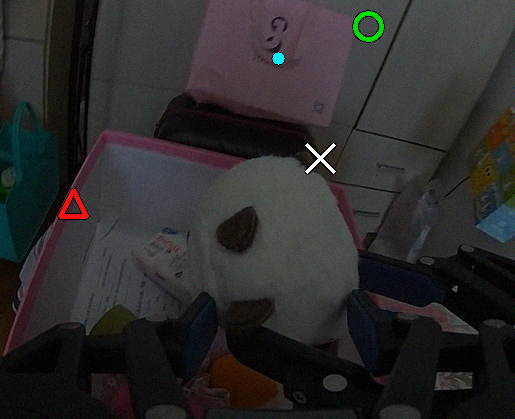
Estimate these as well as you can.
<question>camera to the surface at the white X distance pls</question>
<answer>110.7 centimeters from the camera.</answer>
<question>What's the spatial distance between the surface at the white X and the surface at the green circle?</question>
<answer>Estimated: 39.7 centimeters.</answer>
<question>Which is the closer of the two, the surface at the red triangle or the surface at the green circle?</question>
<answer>Pretty sure it's the surface at the red triangle.</answer>
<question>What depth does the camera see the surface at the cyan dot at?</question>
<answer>About 77.3 centimeters from the camera.</answer>
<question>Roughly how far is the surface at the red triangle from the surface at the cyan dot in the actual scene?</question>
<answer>Somewhere around 63.6 centimeters.</answer>
